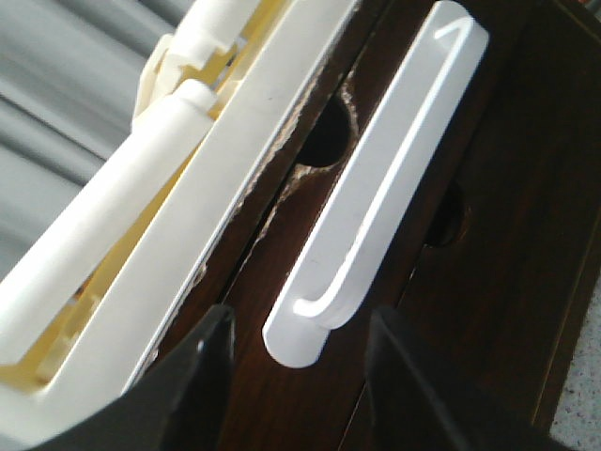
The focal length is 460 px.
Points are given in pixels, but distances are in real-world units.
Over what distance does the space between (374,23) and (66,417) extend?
0.229m

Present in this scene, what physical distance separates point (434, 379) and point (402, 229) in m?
0.163

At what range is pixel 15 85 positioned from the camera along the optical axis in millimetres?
640

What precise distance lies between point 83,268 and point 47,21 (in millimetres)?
619

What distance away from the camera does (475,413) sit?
6.5cm

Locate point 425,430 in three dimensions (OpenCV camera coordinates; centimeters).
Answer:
(1.9, 3.4, 7.1)

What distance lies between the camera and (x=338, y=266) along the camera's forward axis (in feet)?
0.690

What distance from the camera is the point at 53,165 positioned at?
660 mm

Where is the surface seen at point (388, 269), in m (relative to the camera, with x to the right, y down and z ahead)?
(0.043, 0.031, 0.230)

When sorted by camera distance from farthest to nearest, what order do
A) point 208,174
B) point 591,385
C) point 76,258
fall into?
point 591,385
point 208,174
point 76,258

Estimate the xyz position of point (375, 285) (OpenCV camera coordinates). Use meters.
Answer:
(0.036, 0.038, 0.227)

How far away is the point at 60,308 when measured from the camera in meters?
0.190

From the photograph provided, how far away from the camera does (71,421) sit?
18.5 centimetres

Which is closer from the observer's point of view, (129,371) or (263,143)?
(129,371)

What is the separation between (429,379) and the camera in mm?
74

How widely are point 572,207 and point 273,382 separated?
0.200m

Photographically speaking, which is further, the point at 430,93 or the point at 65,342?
the point at 430,93

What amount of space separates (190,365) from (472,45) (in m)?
0.209

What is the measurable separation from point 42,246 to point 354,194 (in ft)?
0.443

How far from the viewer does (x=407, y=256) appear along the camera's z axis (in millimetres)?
235

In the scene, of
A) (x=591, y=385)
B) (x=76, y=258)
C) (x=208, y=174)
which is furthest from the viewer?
(x=591, y=385)

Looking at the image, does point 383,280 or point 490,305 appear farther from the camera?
point 490,305

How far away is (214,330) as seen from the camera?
9.1 cm
